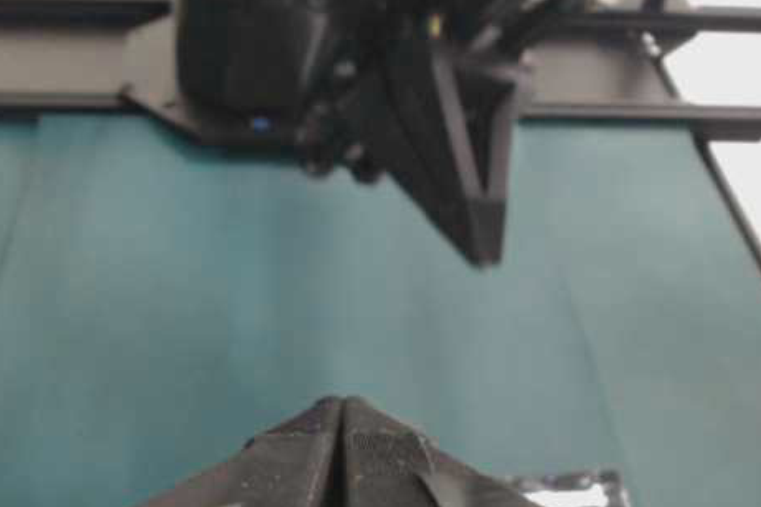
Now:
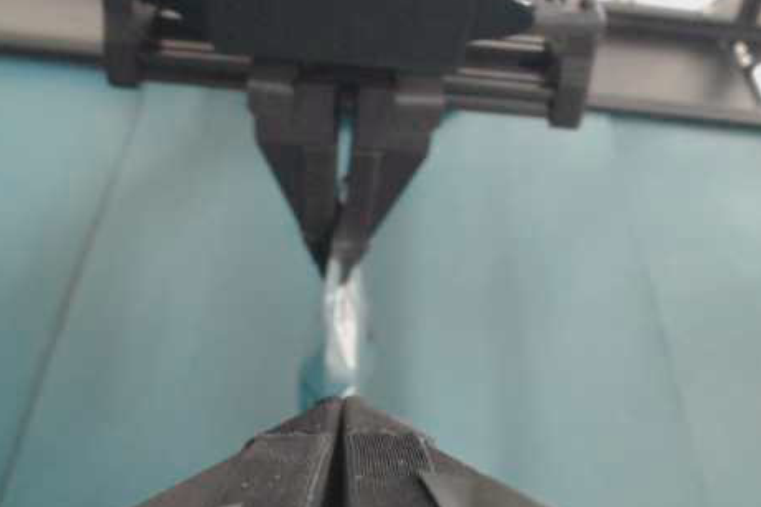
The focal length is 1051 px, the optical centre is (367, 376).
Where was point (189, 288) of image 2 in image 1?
[90, 346]
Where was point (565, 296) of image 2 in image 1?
[485, 318]
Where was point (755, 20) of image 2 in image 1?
[661, 7]
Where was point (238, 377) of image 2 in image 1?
[147, 439]
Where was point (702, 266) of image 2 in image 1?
[624, 272]
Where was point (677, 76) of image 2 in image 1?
[586, 73]
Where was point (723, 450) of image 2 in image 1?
[658, 467]
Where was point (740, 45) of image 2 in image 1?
[647, 35]
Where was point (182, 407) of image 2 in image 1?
[89, 478]
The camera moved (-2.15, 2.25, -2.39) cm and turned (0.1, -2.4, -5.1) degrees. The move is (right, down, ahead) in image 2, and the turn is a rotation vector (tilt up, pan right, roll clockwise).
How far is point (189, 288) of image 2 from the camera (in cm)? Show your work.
In image 1: (90, 346)
Lens distortion: small
With the camera's turn undone = (90, 346) rotated by (-0.1, 2.4, 5.1) degrees = (140, 326)
Parallax in x = 140 - 189 = -49 px
Pixels from centre = 140 - 367 = -227 px
Depth = (focal length * move right - pixels from centre * move ahead) / parallax = (1051 * (-2.15) - (-227) * (-2.39)) / (-49) = (-2259.65 - 542.53) / (-49) = -2802.18 / (-49) = 57.2 cm
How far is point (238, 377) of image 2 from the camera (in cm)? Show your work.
In image 1: (147, 439)
Lens distortion: small
With the camera's turn undone = (147, 439) rotated by (-0.1, 2.4, 5.1) degrees = (188, 423)
Parallax in x = 188 - 238 = -50 px
Pixels from centre = 188 - 367 = -179 px
Depth = (focal length * move right - pixels from centre * move ahead) / parallax = (1051 * (-2.15) - (-179) * (-2.39)) / (-50) = (-2259.65 - 427.81) / (-50) = -2687.46 / (-50) = 53.7 cm
